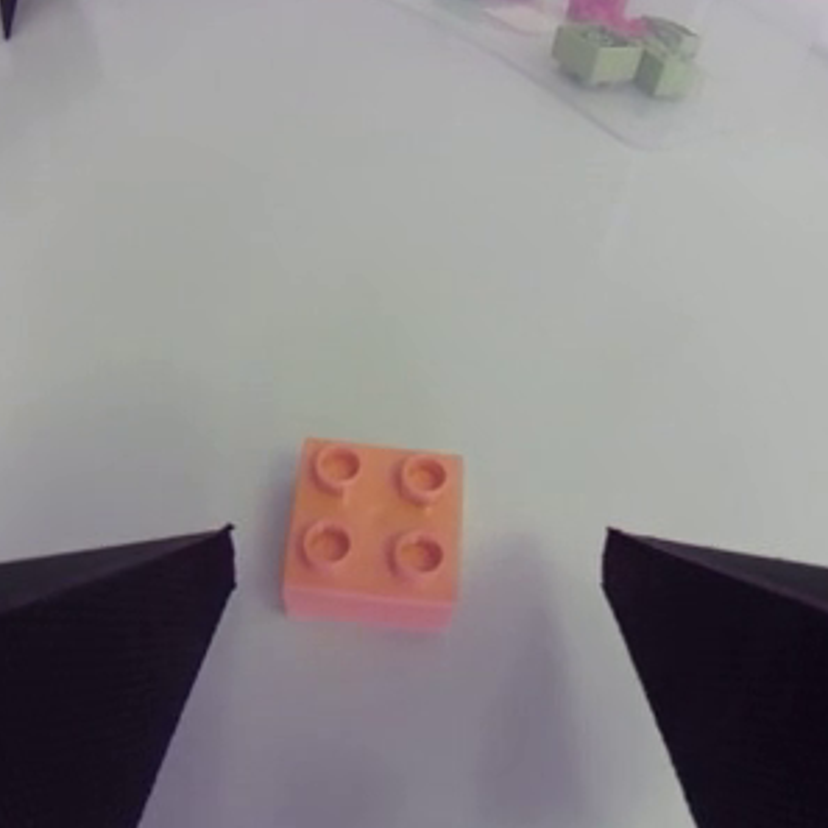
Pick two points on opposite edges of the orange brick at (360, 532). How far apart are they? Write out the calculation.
Actual span ≈ 3.2 cm
Opposite edges: (287, 524), (461, 545)
Apparent span = √((461 − 287)² + (545 − 524)²) = 175 px
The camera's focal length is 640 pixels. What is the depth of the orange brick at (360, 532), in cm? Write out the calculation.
Depth = focal length × actual span / apparent span = 640 × 3.2 / 175 = 11.7 cm
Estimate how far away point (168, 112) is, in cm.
22.6
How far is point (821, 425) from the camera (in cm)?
17.0
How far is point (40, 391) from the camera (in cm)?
14.1
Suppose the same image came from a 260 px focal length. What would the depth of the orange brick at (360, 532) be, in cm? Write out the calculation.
Depth = focal length × actual span / apparent span = 260 × 3.2 / 175 = 4.8 cm
